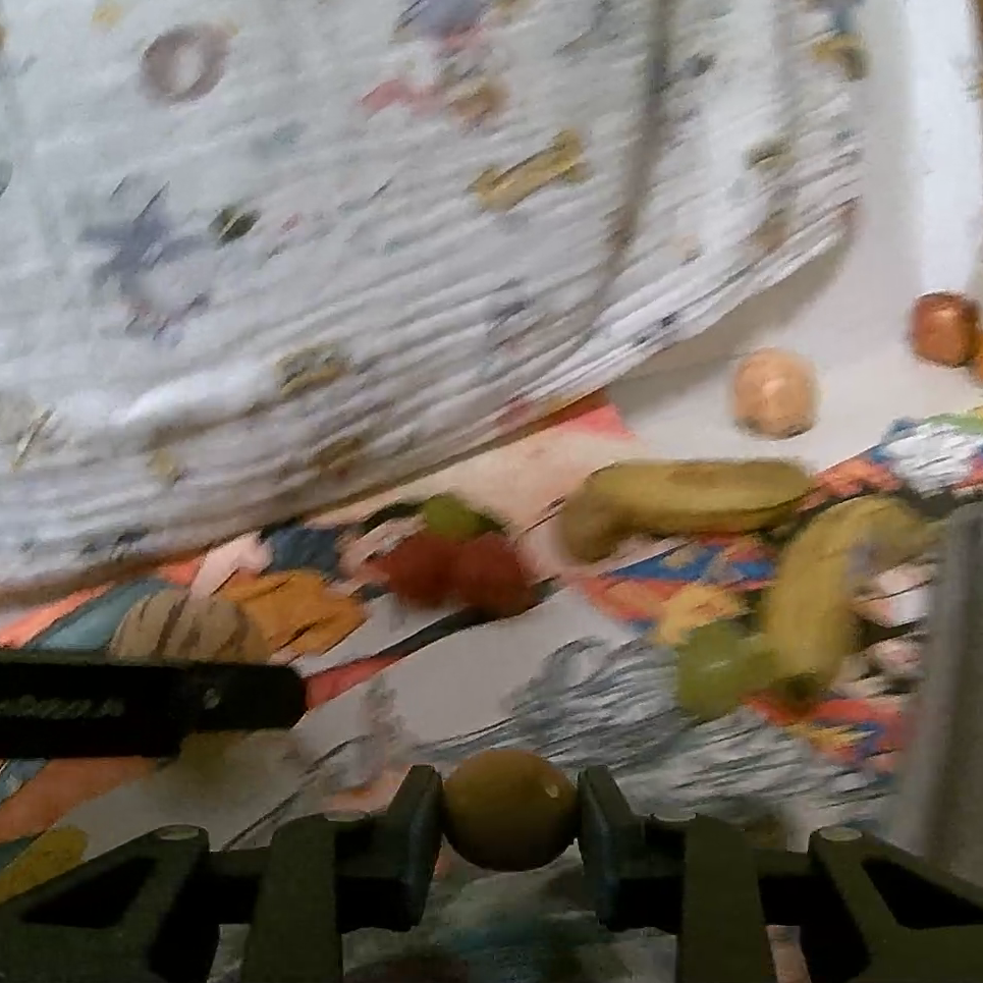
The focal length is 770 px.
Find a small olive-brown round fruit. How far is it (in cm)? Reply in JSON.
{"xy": [508, 810], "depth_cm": 12.5}
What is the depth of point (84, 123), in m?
0.23
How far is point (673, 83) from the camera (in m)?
0.36
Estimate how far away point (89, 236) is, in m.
0.25
